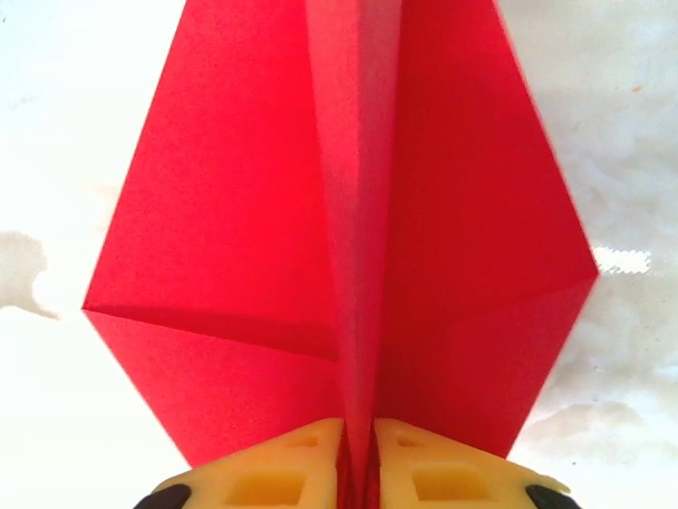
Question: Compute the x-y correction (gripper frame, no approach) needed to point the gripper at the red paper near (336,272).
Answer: 0.005 meters left, 0.031 meters up

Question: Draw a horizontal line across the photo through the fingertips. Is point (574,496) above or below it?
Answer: below

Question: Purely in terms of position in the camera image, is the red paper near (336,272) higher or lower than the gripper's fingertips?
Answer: higher

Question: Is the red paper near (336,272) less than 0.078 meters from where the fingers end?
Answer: yes

